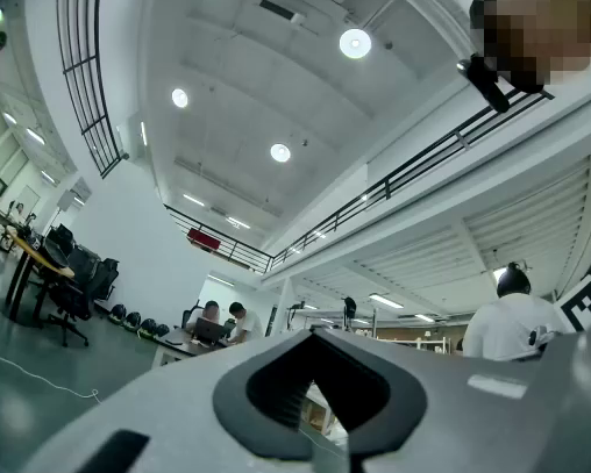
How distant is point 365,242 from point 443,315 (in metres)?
5.102

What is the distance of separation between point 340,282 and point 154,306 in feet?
14.555

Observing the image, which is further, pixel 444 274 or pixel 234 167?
pixel 234 167

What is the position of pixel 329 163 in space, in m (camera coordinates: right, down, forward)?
(1.020, -2.239, 5.060)

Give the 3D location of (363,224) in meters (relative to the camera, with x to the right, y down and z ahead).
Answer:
(0.931, -0.166, 2.295)

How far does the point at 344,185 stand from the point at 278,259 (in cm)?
360.2

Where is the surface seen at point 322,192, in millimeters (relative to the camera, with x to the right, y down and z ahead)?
(767, -1262, 4860)

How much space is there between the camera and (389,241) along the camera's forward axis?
6.549ft

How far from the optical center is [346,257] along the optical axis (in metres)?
2.598

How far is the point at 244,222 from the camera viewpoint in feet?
29.041

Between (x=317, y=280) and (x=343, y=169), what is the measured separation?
3.006m

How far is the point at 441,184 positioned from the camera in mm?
1412

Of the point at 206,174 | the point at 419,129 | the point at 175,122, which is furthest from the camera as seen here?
the point at 206,174

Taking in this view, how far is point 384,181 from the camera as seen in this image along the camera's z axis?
8.687ft

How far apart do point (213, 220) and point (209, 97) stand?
614.6cm

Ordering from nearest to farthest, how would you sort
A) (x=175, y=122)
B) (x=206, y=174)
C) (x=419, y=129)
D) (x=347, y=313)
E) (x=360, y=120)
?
(x=347, y=313)
(x=419, y=129)
(x=360, y=120)
(x=175, y=122)
(x=206, y=174)

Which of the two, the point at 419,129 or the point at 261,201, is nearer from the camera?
the point at 419,129

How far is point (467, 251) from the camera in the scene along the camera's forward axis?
1979mm

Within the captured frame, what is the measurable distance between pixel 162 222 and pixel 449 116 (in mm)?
6329

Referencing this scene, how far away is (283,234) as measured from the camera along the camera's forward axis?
693.4cm

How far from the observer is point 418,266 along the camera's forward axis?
2708mm

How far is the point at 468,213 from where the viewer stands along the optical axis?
4.080 feet

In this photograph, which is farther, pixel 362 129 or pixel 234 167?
pixel 234 167
